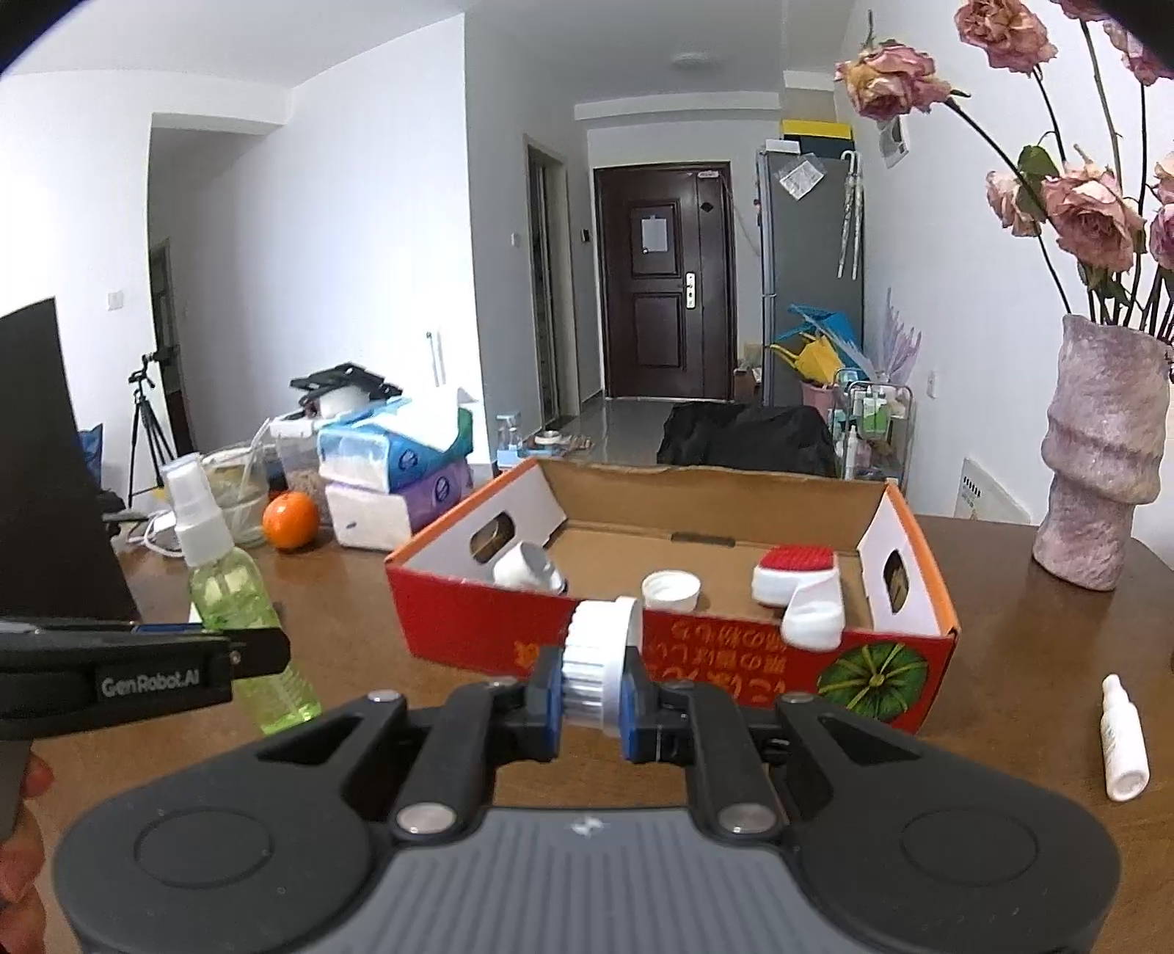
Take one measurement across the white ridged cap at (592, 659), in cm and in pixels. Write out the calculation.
Real span: about 1.4 cm
Endpoints: (564, 652), (623, 667)
Span in the image = sqrt((623 - 564)^2 + (667 - 652)^2) = 61 px
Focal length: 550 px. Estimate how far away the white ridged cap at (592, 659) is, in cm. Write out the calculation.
Distance = focal length * real span / span in the image = 550 * 1.4 / 61 = 12.6 cm
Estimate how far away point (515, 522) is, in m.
0.460
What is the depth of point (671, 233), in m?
4.120
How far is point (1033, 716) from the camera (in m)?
0.242
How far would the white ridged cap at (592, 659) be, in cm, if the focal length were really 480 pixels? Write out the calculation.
Distance = focal length * real span / span in the image = 480 * 1.4 / 61 = 11.0 cm
